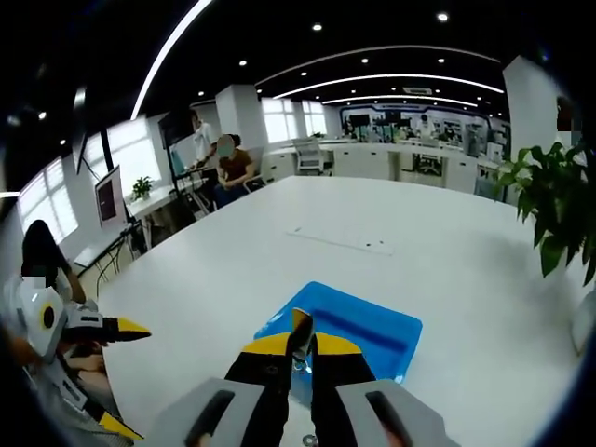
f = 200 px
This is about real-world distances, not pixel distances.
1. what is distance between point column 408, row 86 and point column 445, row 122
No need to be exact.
approx. 5 feet
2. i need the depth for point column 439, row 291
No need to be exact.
approx. 1 foot
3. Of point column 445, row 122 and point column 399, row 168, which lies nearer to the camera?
point column 399, row 168
